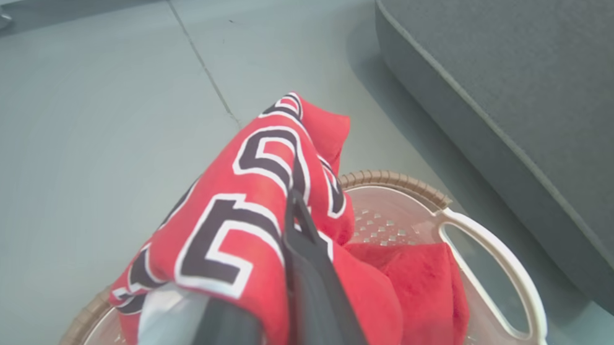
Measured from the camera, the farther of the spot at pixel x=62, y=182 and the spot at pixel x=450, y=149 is the spot at pixel x=450, y=149.
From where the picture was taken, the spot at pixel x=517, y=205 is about 35.7 cm away.
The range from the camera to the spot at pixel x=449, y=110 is 37.1 cm.
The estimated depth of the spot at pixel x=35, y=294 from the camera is 28.5 cm.
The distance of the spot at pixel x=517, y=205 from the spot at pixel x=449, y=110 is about 12.9 cm.
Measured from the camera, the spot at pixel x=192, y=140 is 39.8 cm away.
